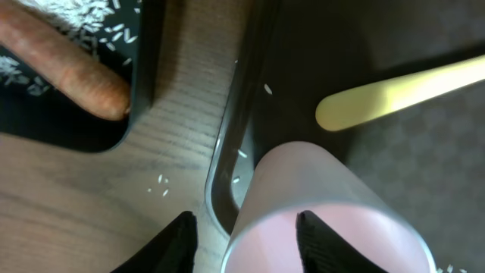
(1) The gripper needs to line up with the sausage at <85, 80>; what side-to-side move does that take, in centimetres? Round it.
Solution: 8 to the left
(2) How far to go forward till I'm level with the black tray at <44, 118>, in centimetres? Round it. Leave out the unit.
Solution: 7
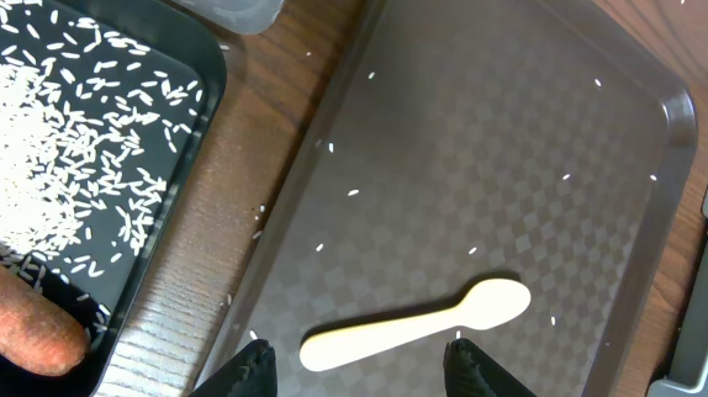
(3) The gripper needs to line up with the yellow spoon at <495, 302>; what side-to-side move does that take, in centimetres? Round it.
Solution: 10 to the right
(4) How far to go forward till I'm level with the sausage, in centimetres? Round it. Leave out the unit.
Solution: 6
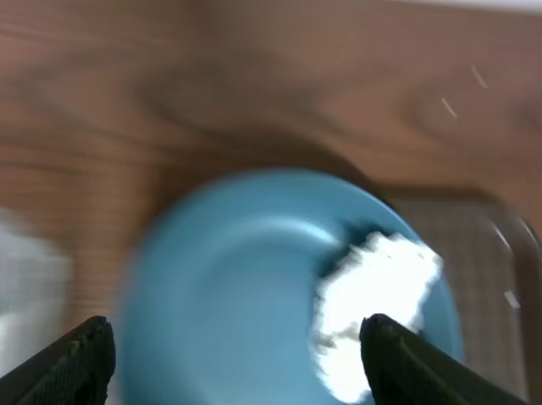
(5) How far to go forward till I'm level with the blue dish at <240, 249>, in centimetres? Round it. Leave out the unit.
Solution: 14
